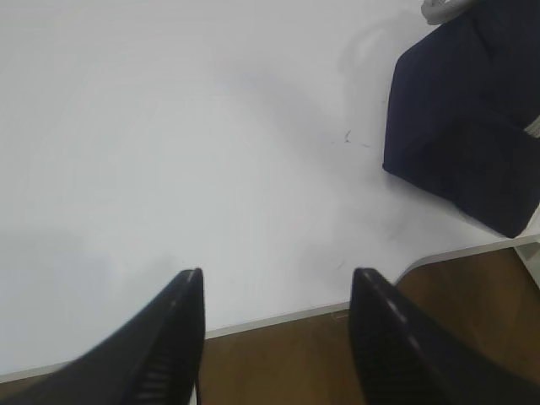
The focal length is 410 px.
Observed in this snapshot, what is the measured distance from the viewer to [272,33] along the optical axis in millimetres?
578

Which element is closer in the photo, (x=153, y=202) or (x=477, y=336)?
(x=153, y=202)

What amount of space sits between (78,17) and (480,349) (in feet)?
3.653

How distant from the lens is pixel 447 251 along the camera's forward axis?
369mm

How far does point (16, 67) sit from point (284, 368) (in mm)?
826

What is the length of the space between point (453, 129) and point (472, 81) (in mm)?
37

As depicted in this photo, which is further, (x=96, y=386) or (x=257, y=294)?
(x=257, y=294)

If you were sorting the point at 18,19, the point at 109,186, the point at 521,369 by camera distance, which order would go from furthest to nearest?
1. the point at 521,369
2. the point at 18,19
3. the point at 109,186

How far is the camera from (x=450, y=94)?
31.8cm

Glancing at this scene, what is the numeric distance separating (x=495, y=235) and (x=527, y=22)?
182 mm

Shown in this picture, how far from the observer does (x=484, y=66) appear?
0.294m

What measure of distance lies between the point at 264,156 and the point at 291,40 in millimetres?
213

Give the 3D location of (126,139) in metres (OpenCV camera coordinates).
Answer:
(-0.158, -0.054, 0.458)

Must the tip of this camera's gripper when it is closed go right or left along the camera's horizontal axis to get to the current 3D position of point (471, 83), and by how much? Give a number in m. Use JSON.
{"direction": "right", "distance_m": 0.142}

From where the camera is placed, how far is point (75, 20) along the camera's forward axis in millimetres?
604

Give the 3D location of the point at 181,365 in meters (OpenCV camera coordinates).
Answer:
(-0.020, 0.041, 0.096)

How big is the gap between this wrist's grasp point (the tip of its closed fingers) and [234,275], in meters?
0.244

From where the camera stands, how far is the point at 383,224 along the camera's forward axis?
0.386 metres

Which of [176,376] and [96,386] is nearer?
[96,386]

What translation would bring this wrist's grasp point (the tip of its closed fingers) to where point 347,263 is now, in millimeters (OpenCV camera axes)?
(65, 34, 242)

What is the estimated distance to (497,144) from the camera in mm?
309

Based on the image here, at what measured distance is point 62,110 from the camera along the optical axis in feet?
1.604

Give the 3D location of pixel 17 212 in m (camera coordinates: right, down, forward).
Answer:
(-0.243, 0.023, 0.402)

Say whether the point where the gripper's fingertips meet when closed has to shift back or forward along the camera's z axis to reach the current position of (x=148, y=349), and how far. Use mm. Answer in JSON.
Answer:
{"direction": "back", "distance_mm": 44}

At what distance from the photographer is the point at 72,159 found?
0.441 metres

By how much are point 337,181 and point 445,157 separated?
0.111m

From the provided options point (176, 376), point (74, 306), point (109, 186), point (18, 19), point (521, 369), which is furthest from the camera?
point (521, 369)
